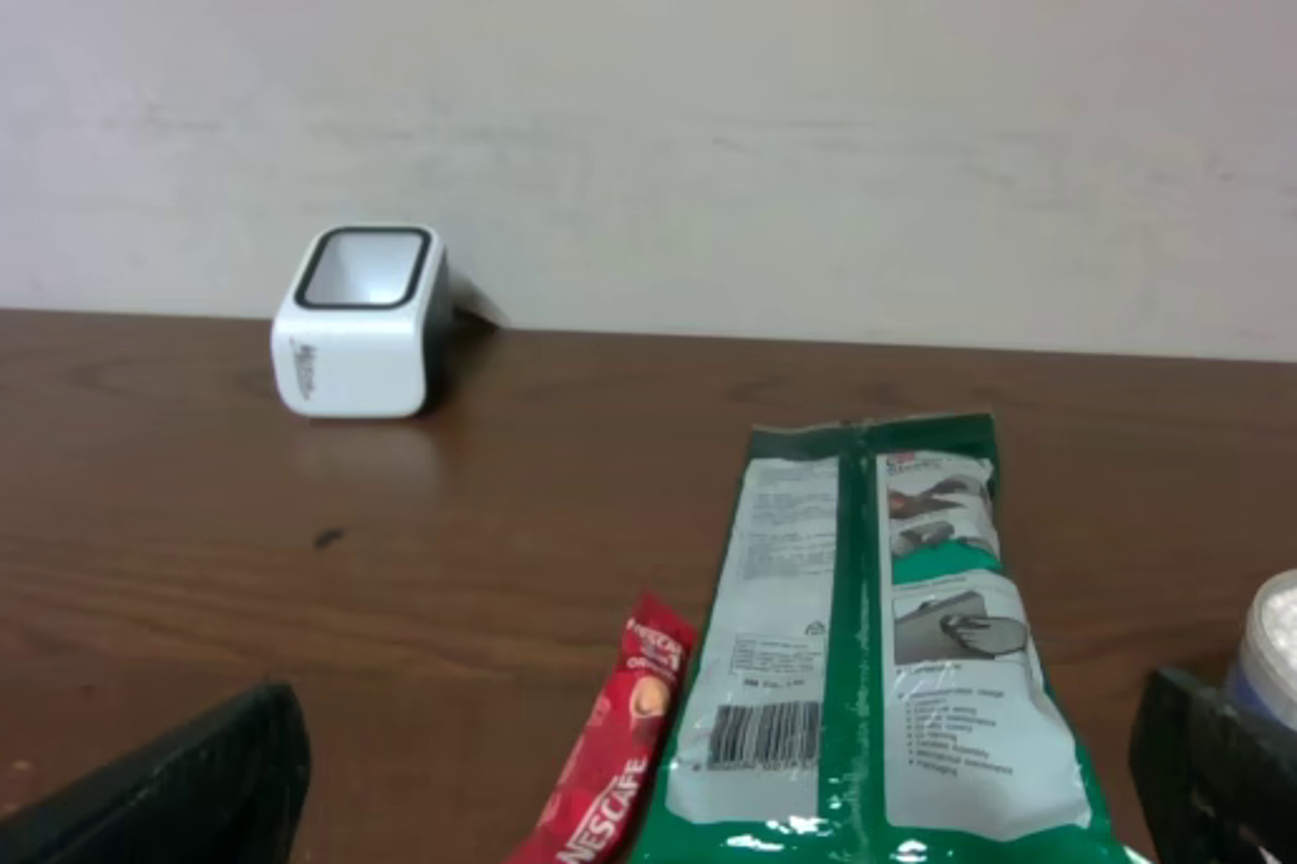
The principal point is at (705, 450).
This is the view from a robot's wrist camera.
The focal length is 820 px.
### pos of the barcode relative to cam, x forward, y left, z up, in m
[0.271, -0.020, -0.094]

### x, y, z in m of the packet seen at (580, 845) relative to the camera (x forward, y left, z up)?
[0.250, 0.038, -0.122]

